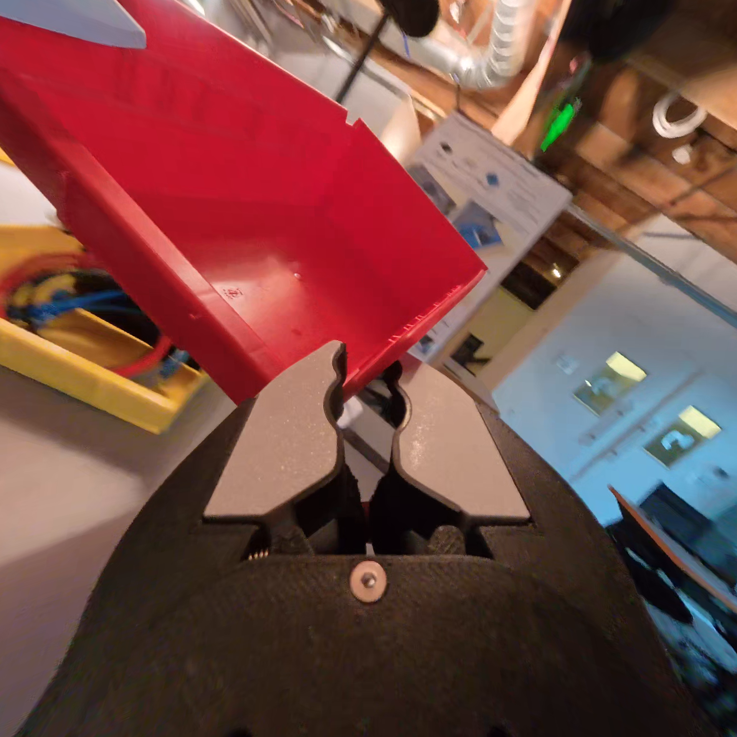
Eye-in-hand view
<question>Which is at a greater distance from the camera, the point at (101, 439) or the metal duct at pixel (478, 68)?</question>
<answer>metal duct at pixel (478, 68)</answer>
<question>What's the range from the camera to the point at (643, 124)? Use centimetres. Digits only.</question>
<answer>293.5</answer>
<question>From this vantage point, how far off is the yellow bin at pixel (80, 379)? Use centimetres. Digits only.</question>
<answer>27.4</answer>
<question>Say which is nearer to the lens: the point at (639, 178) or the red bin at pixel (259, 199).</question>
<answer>red bin at pixel (259, 199)</answer>
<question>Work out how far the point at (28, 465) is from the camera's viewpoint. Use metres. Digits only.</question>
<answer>0.233</answer>
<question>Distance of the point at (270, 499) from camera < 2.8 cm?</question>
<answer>nope</answer>
